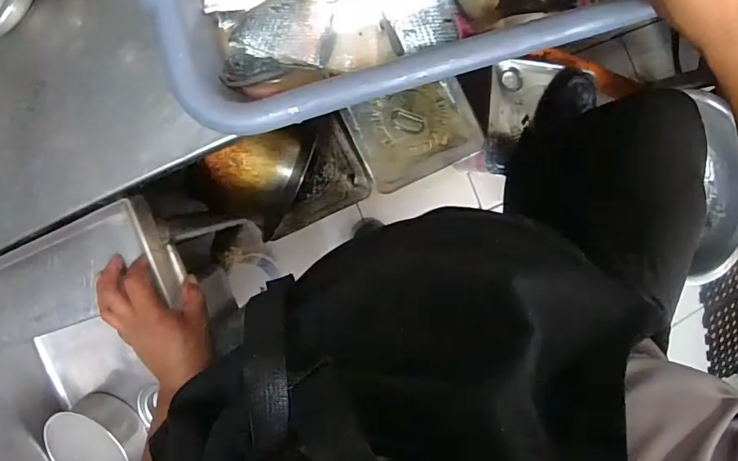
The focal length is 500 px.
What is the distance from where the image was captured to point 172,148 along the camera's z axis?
459mm

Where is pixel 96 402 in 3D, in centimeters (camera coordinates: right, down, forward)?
(-54.6, 36.7, 86.6)

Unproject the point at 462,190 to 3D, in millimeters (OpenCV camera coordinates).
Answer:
(248, -103, 1301)

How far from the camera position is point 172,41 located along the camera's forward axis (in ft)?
1.039

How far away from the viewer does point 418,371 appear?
0.230 meters

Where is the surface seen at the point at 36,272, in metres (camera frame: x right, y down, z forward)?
(-0.390, 0.061, 0.494)

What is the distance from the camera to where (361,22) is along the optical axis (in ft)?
1.206

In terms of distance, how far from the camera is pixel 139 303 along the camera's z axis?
0.447 m

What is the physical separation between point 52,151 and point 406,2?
40.7 cm

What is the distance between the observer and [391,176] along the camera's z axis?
0.974 m

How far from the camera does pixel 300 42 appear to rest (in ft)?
1.226

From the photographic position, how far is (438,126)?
0.949 metres

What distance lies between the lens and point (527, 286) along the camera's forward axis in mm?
255
